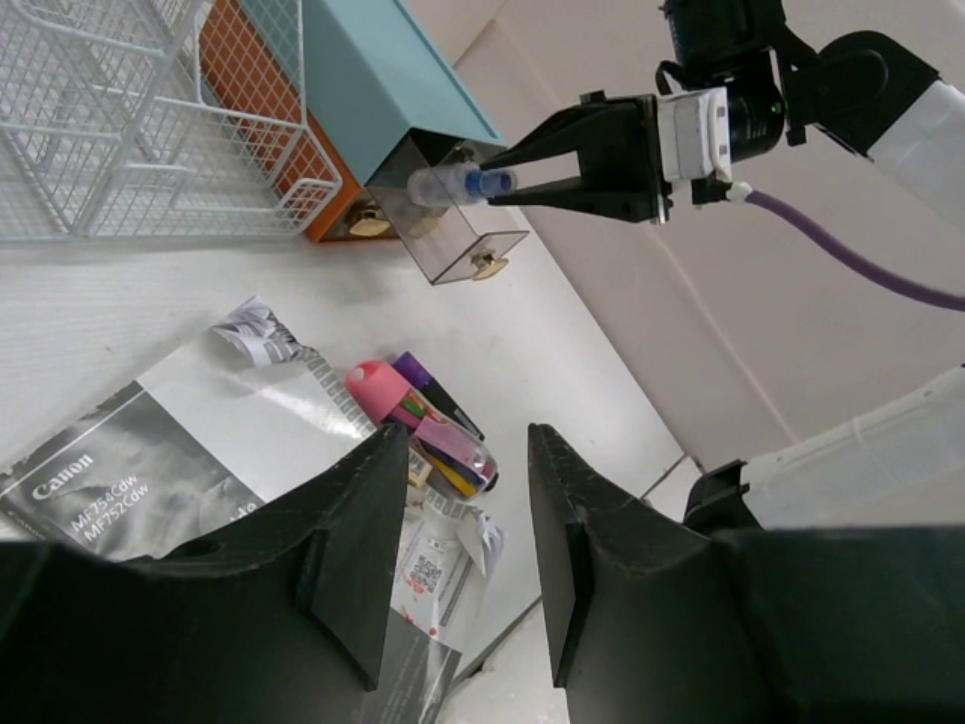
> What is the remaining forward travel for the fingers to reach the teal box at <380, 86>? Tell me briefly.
The teal box at <380, 86>: 37.8 centimetres.
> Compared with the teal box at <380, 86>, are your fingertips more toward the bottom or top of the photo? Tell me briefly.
The fingertips are nearer the bottom of the photo than the teal box at <380, 86>.
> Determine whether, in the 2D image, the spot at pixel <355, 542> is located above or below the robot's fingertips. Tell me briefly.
In the 2D image, the spot at pixel <355, 542> is below the robot's fingertips.
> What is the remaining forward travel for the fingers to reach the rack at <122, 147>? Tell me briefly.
The rack at <122, 147>: 22.2 centimetres.
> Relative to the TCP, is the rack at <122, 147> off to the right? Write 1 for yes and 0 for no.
0
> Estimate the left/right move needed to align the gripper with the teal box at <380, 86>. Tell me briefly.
Best guess: 7.5 centimetres left.
